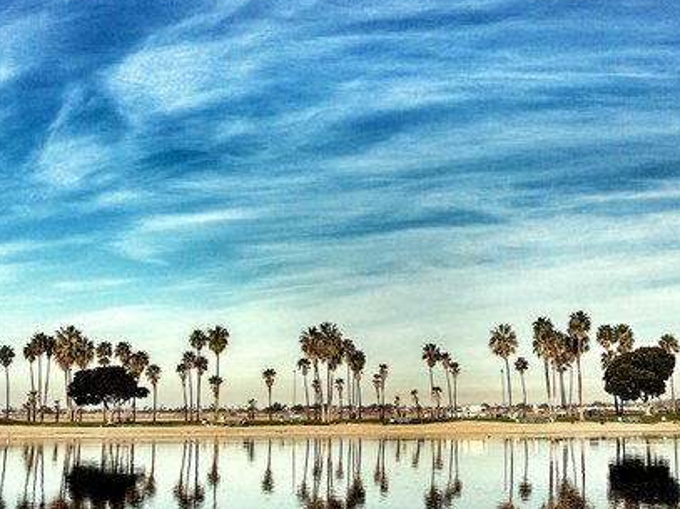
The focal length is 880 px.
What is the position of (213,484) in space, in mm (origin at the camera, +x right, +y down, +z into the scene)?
(-8868, 16197, 61555)

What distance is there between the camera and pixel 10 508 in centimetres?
4854

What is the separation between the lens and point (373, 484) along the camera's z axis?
5981cm

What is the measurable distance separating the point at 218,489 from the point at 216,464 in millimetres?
21916

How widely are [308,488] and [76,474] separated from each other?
21423mm

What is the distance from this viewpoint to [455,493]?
54.3 m

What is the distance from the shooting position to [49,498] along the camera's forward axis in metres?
53.4

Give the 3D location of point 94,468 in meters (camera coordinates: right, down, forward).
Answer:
(-21.09, 18.46, 75.92)

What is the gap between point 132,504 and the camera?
50208 millimetres

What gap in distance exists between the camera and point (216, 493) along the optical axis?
56.4 meters

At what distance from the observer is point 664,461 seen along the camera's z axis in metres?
75.4

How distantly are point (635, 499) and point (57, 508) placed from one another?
32.0m

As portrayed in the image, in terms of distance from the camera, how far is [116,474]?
228 ft

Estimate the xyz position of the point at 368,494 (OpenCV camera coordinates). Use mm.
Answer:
(1758, 14842, 53797)

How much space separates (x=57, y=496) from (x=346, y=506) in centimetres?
1865

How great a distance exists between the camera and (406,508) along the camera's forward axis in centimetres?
4719

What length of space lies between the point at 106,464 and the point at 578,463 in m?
42.1
